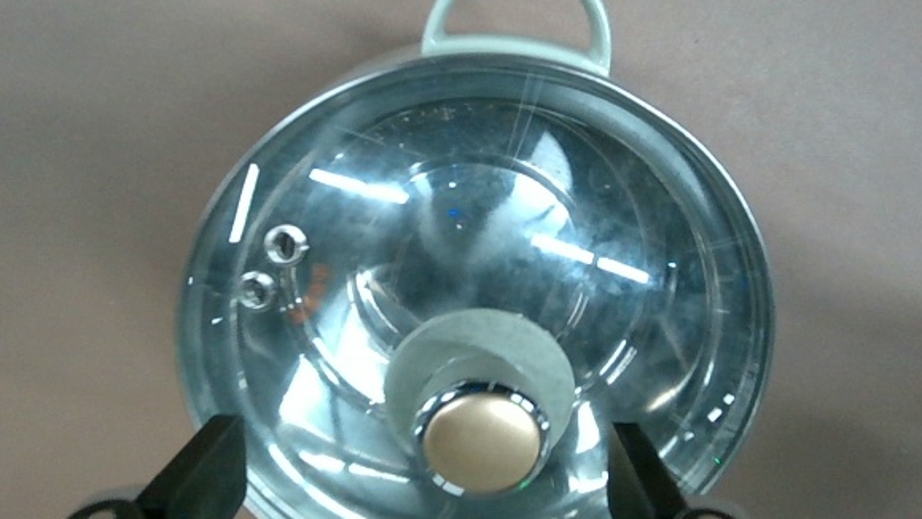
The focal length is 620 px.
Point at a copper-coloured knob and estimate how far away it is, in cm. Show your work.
Position in the image: (478, 437)
Endpoints: (433, 413), (531, 470)
Size in pixels = sqrt((531 - 433)**2 + (470 - 413)**2) = 113 px
True size ~ 3.7 cm
Distance = focal length * true size / size in pixels = 620 * 3.7 / 113 = 20.3 cm
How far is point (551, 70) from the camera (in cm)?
22.0
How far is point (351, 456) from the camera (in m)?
0.28
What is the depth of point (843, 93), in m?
0.36
